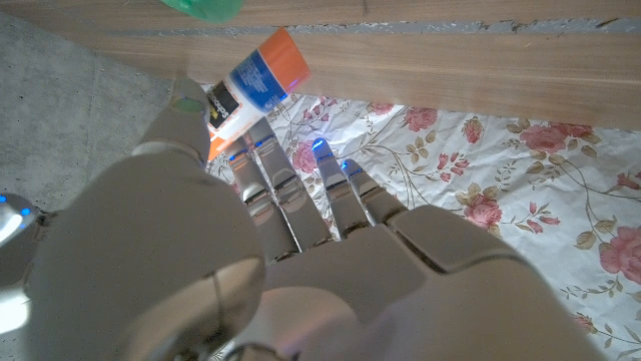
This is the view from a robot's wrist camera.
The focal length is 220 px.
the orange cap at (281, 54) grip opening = 1.6 cm
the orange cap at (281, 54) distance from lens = 10.8 cm
